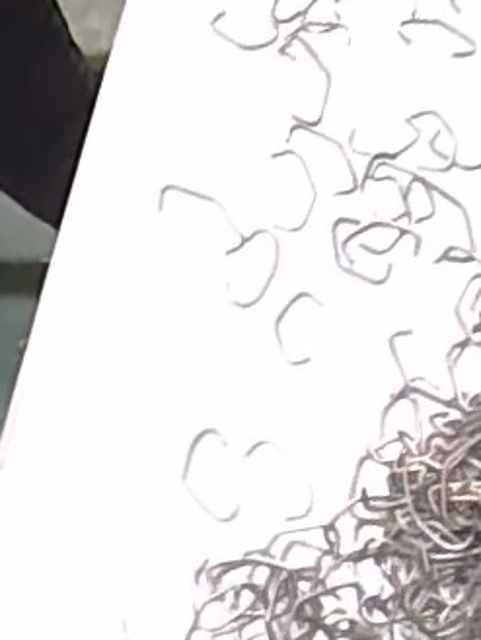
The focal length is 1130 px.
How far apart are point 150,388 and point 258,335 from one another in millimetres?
48

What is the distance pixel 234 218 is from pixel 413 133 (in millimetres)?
87

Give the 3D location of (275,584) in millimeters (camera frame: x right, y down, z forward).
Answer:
(13, 96, 405)

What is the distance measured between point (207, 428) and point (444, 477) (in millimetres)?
91

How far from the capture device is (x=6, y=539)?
414 millimetres

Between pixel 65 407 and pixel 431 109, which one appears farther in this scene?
pixel 431 109

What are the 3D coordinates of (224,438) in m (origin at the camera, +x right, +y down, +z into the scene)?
(-0.006, 0.045, 0.428)

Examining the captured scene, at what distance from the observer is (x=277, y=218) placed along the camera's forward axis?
462 mm

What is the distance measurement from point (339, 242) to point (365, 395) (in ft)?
0.219

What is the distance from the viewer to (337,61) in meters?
0.493

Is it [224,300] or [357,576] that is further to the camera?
[224,300]

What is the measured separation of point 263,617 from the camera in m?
0.402

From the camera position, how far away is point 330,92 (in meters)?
0.485

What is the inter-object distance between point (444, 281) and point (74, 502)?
0.171 meters

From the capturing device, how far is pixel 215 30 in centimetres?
49.2

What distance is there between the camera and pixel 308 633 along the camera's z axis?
400 millimetres

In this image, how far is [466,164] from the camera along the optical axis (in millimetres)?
476

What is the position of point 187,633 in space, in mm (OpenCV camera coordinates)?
(-19, 112, 400)

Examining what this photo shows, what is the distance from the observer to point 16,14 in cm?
79.5

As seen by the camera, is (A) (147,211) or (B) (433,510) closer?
(B) (433,510)

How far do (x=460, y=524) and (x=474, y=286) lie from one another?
0.103 meters
